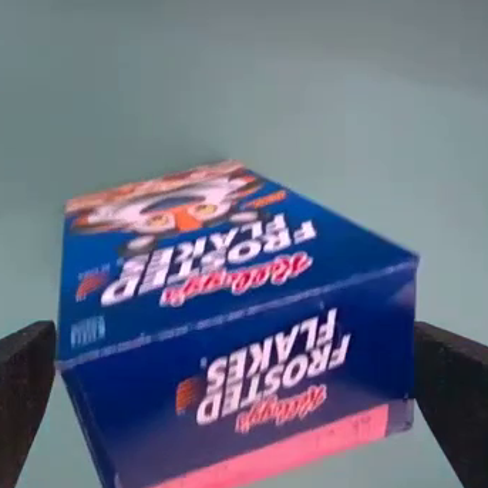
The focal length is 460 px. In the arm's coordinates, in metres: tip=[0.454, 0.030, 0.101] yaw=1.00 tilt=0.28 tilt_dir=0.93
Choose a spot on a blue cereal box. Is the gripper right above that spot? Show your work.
Blue cereal box: pixel (235, 363)
Going straight down, the gripper lands at: (232, 340)
Error right in the picture ≈ -0.007 m
Error up in the picture ≈ 0.007 m, ignoring height (the point only appears below the landing spot because of the viewpoint)
Picture right, in the arm's axes = (cos(yaw), sin(yaw)) = (cos(1.00), sin(1.00)) = (0.540, 0.841)
Picture up, in the arm's axes = (-sin(yaw), cos(yaw)) = (-0.841, 0.540)
Move = error right · picture right + error up · picture up = -0.007 · (0.540, 0.841) + 0.007 · (-0.841, 0.540) = (-0.010, -0.002) m
Target = tip + move = (0.454, 0.030) + (-0.010, -0.002) = (0.444, 0.028) m
Distance to move = √((-0.010)² + (-0.002)²) = 0.010 m
Lined up (within 0.02 m)? 0.010 < 0.02, so yes
